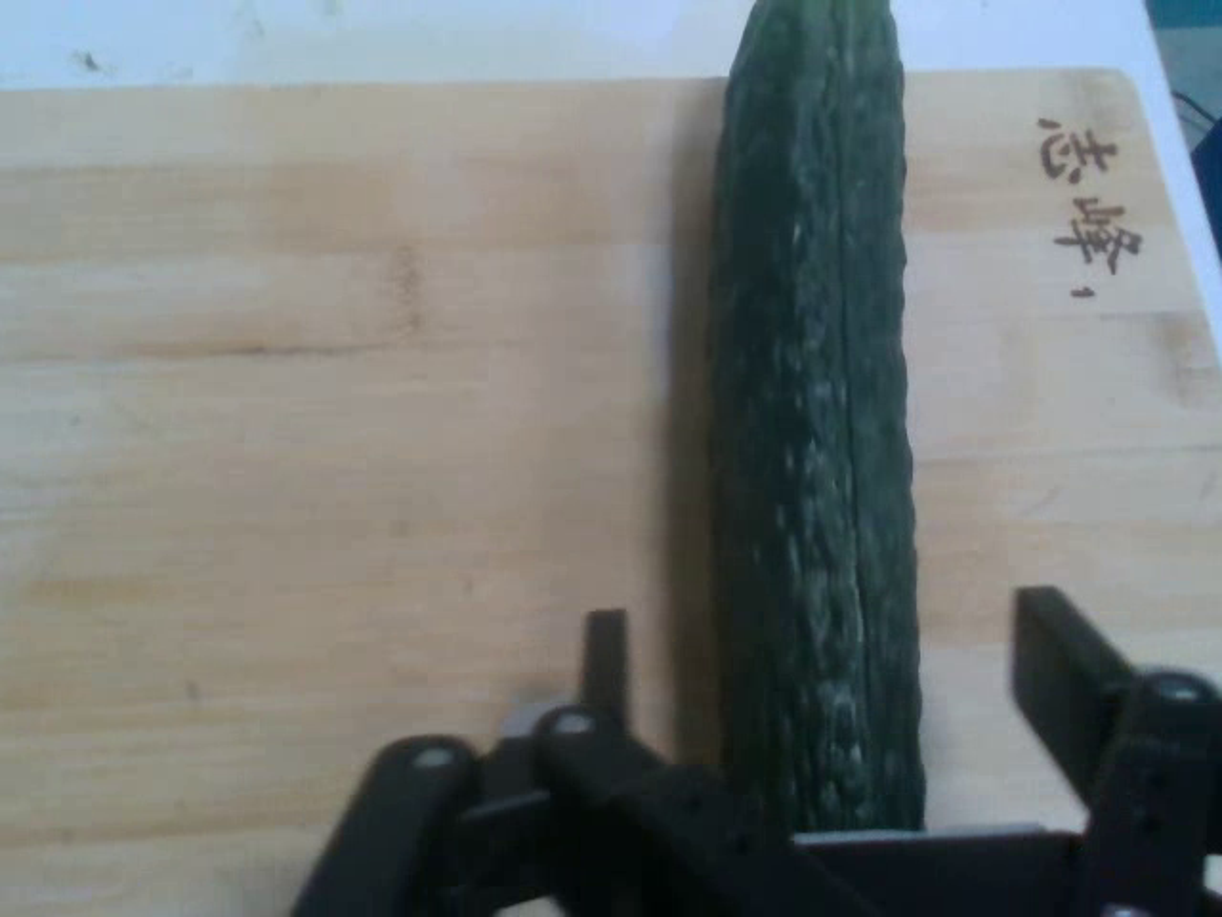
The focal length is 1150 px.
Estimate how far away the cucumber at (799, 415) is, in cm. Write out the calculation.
True size: about 3.7 cm
Endpoints: (711, 418), (904, 412)
Size in the image = sqrt((904 - 711)^2 + (418 - 412)^2) = 193 px
Depth = focal length * true size / size in the image = 1150 * 3.7 / 193 = 22.0 cm
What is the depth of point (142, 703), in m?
0.216
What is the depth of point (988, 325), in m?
0.262
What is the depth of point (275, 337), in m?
0.247
